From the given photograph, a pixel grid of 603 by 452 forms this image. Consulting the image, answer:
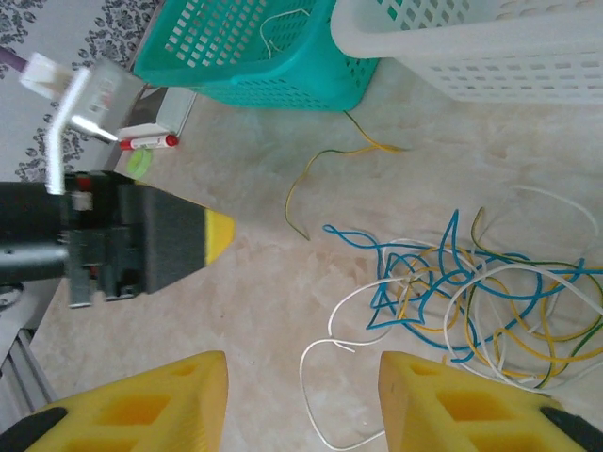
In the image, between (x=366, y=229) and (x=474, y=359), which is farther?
(x=366, y=229)

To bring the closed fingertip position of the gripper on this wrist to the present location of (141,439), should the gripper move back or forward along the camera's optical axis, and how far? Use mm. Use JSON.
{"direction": "back", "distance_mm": 37}

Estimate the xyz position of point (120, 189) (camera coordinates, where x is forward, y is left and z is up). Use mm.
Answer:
(197, 97, 21)

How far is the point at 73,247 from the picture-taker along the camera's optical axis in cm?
17.9

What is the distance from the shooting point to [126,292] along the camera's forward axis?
0.201 meters

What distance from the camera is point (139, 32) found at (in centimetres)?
64.5

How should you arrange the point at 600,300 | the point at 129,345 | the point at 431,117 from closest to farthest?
the point at 600,300 → the point at 431,117 → the point at 129,345

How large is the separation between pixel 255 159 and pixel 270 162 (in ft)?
0.080

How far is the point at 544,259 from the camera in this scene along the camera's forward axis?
202 millimetres

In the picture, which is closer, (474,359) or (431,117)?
(474,359)

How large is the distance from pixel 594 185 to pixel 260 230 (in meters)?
0.246

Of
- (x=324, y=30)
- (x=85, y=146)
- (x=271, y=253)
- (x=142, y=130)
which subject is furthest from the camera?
(x=85, y=146)

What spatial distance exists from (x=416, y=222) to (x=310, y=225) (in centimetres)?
9.1

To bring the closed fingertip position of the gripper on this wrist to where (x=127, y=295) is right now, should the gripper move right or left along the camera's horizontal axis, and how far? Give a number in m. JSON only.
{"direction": "left", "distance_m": 0.095}

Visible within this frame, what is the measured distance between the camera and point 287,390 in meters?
0.269

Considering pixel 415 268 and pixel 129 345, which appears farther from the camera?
pixel 129 345

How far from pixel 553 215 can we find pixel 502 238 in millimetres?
29

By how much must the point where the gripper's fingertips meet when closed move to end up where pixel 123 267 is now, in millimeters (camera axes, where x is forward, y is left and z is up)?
(103, 95, 15)

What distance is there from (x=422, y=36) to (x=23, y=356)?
68.8 cm

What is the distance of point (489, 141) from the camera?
0.243m

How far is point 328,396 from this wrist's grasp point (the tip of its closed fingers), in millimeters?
175

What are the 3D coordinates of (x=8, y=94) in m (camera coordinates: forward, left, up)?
(0.539, 0.430, 0.199)

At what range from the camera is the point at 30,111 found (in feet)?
1.836

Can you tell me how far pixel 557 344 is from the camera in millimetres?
186

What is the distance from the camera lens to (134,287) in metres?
0.204

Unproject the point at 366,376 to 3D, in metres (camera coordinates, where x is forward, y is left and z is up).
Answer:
(0.238, -0.042, -0.094)

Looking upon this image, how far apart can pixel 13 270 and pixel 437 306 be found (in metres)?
0.235
